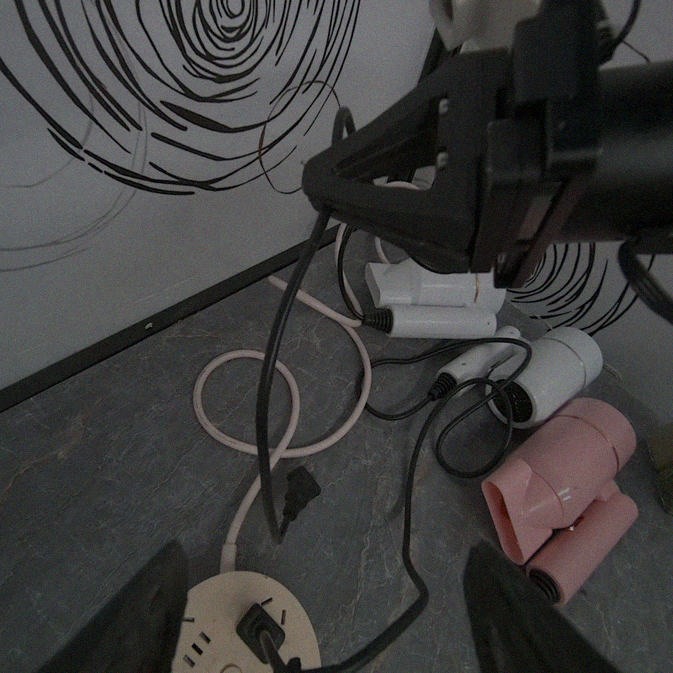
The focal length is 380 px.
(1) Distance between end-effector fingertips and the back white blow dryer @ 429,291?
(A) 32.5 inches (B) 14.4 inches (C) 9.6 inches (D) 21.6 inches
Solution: B
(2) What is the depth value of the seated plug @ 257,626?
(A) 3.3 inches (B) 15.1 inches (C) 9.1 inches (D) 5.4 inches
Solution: C
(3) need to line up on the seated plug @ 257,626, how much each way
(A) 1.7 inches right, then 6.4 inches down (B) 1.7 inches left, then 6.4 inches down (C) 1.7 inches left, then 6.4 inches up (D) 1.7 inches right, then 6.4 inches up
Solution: B
